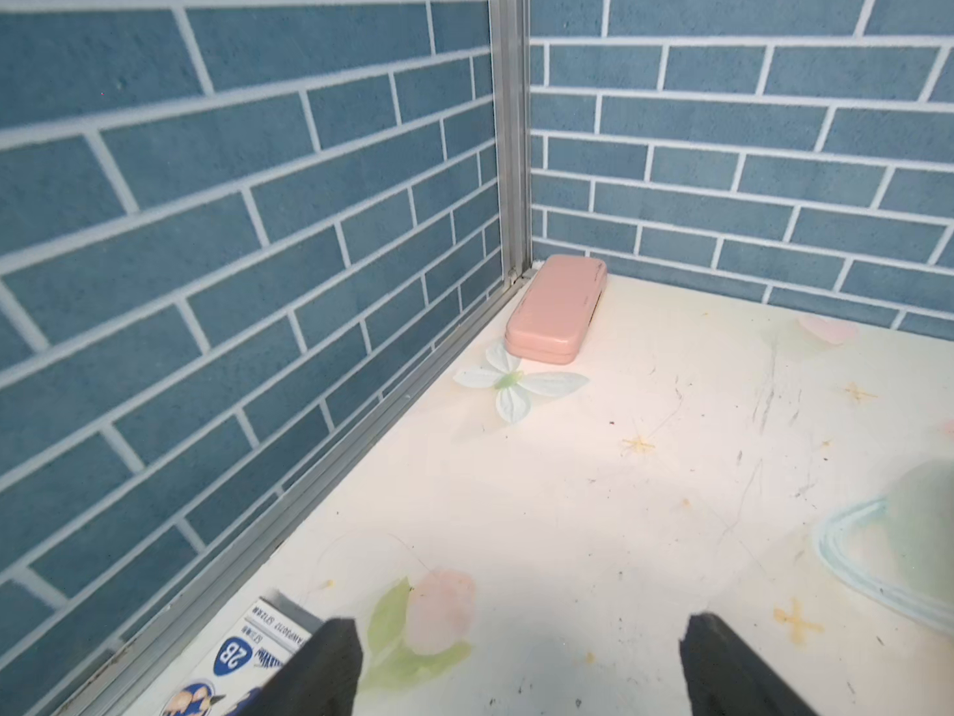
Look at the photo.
Gripper needs to go left or right to reach the pink case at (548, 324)? right
Along the tool's pointing axis, how far past the tip is the pink case? 31.4cm
